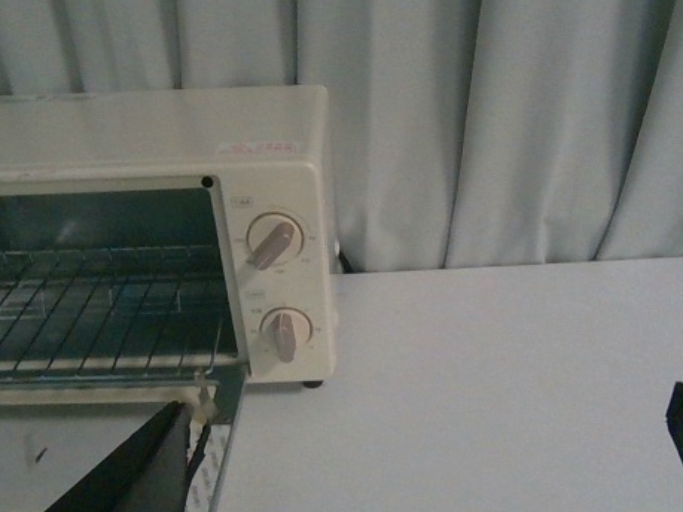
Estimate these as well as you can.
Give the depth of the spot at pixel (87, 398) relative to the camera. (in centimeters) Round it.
Maybe 46cm.
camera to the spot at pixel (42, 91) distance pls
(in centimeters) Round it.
52cm.
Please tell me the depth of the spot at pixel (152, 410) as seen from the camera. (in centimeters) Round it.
I'd say 48cm.
